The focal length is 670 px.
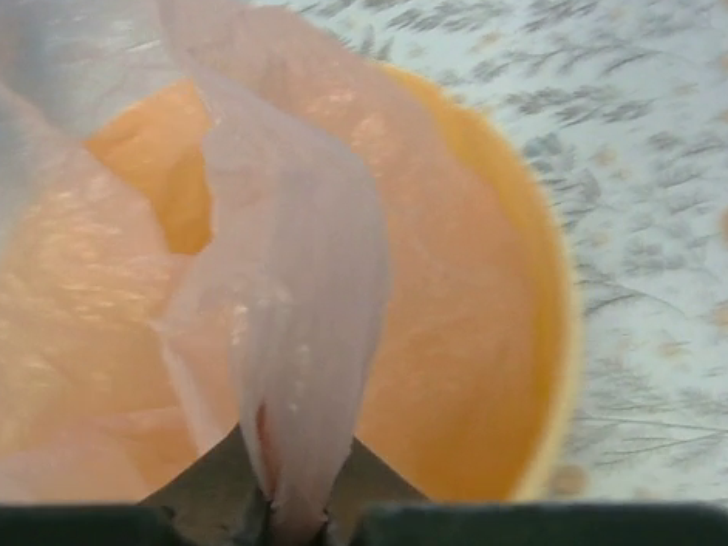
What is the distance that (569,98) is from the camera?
1.771ft

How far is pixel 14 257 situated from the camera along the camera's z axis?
252 millimetres

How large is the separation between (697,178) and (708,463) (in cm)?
19.7

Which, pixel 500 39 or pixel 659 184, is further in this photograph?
pixel 500 39

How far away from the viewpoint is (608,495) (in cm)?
41.4

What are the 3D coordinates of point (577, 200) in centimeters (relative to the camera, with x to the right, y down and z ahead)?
(15.1, -5.2, 50.2)

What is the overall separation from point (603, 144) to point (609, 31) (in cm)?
10.7

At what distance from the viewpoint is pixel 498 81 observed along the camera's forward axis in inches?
22.08

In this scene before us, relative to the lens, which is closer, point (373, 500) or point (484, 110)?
point (373, 500)

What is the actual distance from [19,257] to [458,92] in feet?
1.322

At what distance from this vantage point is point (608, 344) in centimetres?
45.4

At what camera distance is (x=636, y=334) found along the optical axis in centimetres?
45.3

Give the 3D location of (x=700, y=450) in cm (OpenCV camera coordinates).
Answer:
(20.1, 10.7, 41.6)

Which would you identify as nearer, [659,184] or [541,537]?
[541,537]

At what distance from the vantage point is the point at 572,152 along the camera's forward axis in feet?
1.706

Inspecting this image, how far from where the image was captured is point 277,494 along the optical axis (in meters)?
0.082

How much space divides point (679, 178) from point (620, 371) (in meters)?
0.149
